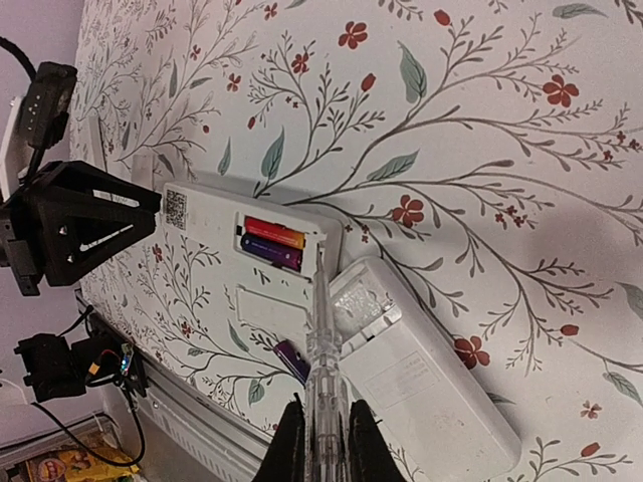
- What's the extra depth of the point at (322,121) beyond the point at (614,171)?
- roughly 0.075 metres
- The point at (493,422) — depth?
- roughly 0.128 metres
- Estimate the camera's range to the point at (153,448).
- roughly 0.440 metres
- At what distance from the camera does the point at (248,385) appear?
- roughly 0.248 metres
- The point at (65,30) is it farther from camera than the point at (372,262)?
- yep
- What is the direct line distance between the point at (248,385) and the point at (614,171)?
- roughly 0.268 metres
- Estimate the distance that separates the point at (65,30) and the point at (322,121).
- roughly 0.652 metres
